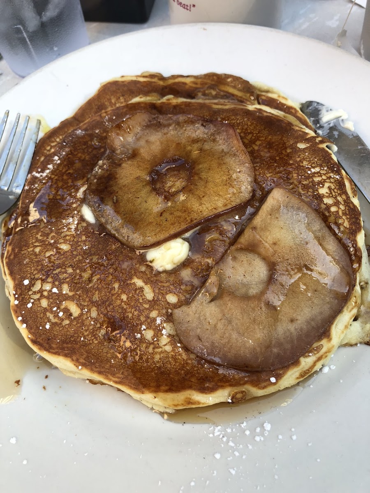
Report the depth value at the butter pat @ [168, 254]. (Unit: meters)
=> 0.218 m
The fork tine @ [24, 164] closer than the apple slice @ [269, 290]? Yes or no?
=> No
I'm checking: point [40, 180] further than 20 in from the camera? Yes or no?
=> No
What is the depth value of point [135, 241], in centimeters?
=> 21.6 cm
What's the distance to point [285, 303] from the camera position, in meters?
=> 0.201 m
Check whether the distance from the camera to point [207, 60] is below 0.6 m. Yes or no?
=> Yes
